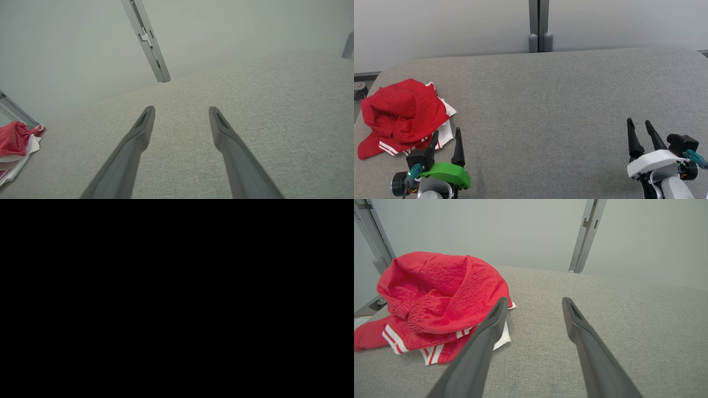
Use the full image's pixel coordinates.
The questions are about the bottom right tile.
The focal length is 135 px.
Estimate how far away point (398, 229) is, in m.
0.621
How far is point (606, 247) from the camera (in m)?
0.649
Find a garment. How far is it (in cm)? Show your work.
Position in the image: (437, 292)
Edges: (425, 365), (447, 255)
Span in the image = sqrt((447 - 425)^2 + (365 - 255)^2) = 112 px
Real span: about 15.9 cm
Distance from the camera = focal length * real span / span in the image = 135 * 15.9 / 112 = 19.2 cm
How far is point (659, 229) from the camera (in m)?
0.583
